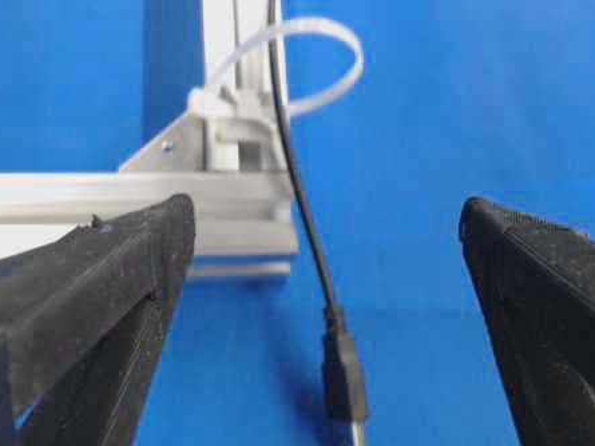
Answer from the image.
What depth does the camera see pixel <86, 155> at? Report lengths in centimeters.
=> Pixel <86, 155> has a depth from the camera of 31.6 centimeters.
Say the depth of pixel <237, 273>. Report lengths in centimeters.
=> The depth of pixel <237, 273> is 29.4 centimeters.
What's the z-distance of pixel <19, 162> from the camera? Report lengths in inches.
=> Pixel <19, 162> has a depth from the camera of 12.2 inches.
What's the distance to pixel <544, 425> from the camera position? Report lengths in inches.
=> Measured from the camera, pixel <544, 425> is 4.7 inches away.
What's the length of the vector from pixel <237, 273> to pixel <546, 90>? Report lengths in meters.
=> The actual distance between pixel <237, 273> and pixel <546, 90> is close to 0.162 meters.
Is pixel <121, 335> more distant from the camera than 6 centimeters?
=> yes
